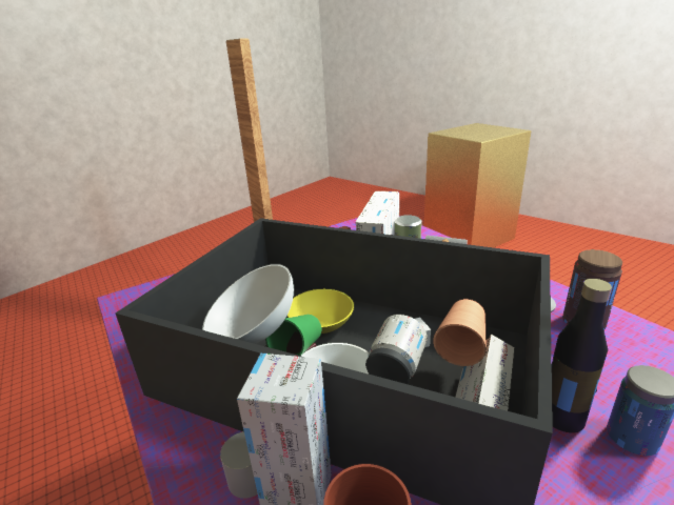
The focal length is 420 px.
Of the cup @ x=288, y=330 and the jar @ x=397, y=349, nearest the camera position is the jar.
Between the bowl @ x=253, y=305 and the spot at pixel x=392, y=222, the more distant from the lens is the spot at pixel x=392, y=222.
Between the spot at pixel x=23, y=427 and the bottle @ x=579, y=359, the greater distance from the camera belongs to the spot at pixel x=23, y=427.
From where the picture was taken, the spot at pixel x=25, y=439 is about 169.6 cm away.
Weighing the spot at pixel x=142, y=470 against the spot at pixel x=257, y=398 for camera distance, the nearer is the spot at pixel x=257, y=398.
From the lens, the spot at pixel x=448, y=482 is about 49.6 cm away.
